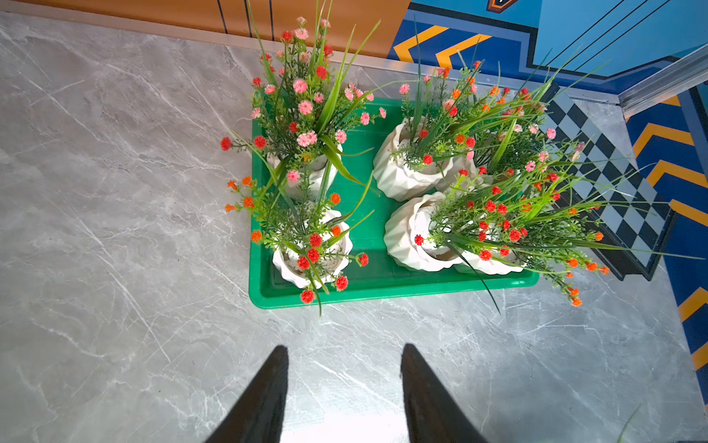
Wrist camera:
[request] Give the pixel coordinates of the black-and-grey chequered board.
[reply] (612, 185)
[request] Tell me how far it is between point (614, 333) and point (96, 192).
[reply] around 790 millimetres
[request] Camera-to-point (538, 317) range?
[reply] around 392 millimetres
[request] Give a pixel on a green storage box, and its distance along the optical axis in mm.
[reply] (383, 291), 285 millimetres
